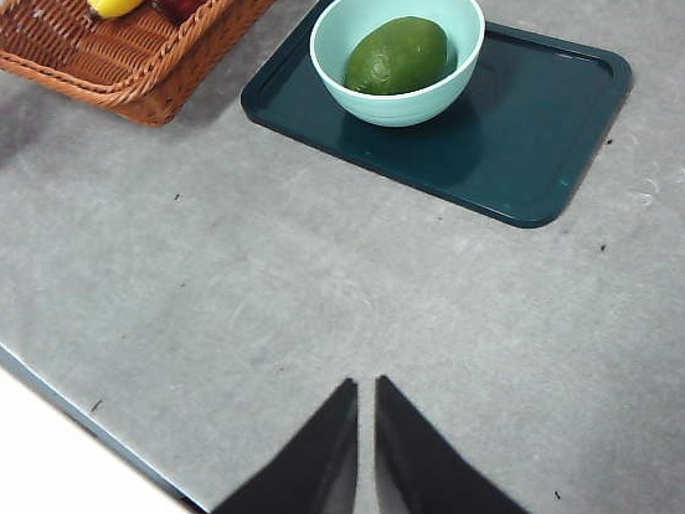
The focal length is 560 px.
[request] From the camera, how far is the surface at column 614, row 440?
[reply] 11.5 inches.
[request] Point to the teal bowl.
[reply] column 453, row 15
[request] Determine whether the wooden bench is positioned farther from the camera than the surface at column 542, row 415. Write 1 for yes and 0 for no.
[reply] Not in the image.
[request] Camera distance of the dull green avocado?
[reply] 15.1 inches.
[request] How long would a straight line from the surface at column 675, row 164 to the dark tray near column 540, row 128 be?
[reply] 3.6 inches.
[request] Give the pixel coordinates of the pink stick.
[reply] Not in this picture.
